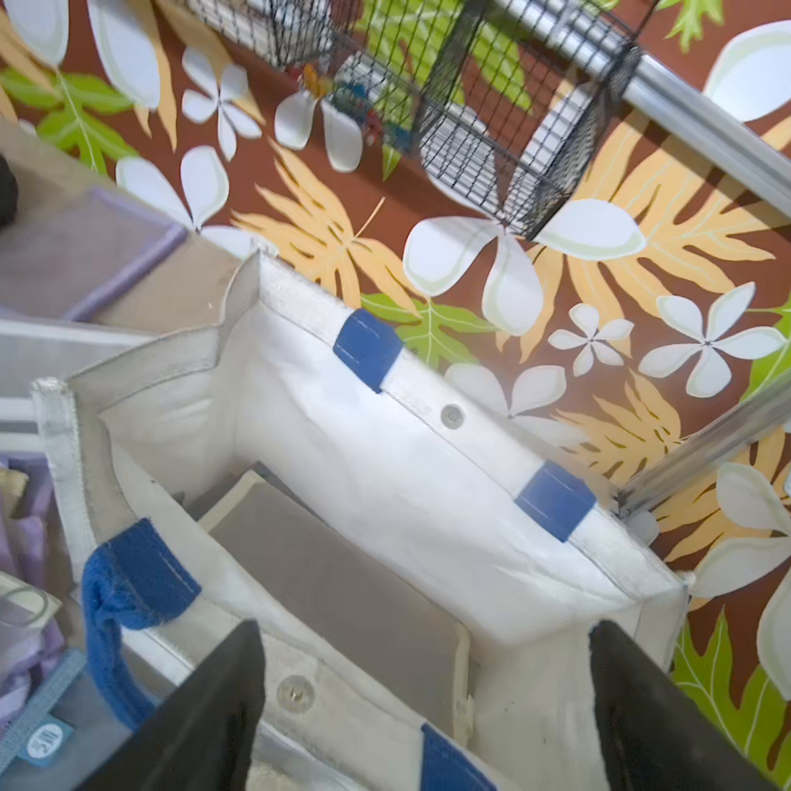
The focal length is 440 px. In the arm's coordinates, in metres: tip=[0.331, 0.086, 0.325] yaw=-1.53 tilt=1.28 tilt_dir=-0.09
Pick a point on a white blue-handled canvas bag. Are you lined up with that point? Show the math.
White blue-handled canvas bag: at (295, 388)
Where the gripper would land if lowered straight down: (319, 736)
Gap right in the picture ~ -0.041 m
Gap up in the picture ~ 0.185 m
Picture right, in the arm's axes = (cos(yaw), sin(yaw)) = (cos(-1.53), sin(-1.53)) = (0.041, -0.999)
Picture up, in the arm's axes = (-sin(yaw), cos(yaw)) = (0.999, 0.041)
Move = gap right * picture right + gap up * picture up = -0.041 * (0.041, -0.999) + 0.185 * (0.999, 0.041) = (0.183, 0.049) m
Goal = tip + move = (0.331, 0.086) + (0.183, 0.049) = (0.514, 0.135) m
Distance to move = sqrt(0.183**2 + 0.049**2) = 0.189 m
Lined up (within 0.02 m)? 0.189 >= 0.02, so no
